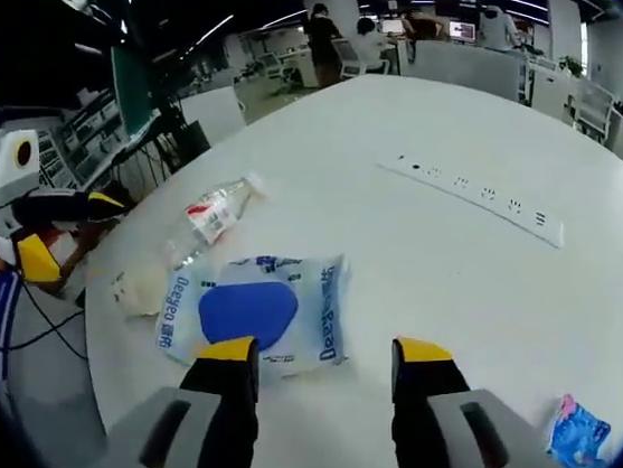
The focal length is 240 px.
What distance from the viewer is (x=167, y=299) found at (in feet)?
0.750

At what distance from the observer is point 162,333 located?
203mm

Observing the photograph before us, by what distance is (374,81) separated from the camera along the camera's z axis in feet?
2.338

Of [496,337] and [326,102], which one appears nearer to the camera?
[496,337]

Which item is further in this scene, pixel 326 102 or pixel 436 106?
pixel 326 102

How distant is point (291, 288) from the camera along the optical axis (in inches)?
8.65

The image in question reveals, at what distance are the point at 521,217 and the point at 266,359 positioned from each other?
0.324m

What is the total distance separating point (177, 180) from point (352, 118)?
44.1 centimetres

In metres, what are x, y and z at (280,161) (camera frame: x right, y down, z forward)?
(-0.057, -0.130, 0.410)

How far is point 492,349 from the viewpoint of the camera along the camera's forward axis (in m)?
0.134

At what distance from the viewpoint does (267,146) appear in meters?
0.475

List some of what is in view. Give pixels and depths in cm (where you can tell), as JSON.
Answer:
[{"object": "clear water bottle", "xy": [210, 224]}, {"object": "small beige sachet", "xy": [138, 291], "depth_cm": 21.3}, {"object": "white wipes packet", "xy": [254, 310], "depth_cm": 21.0}, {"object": "white power strip", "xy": [481, 199], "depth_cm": 24.0}, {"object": "blue tissue pack", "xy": [578, 432]}]

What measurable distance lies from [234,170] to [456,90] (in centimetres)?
70.7

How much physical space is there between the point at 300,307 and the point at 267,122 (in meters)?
0.550

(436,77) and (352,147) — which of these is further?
(436,77)

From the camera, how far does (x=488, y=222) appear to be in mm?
217

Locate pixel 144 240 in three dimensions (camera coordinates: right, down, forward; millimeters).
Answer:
(-318, 11, 368)

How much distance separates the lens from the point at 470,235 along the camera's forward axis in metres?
0.213
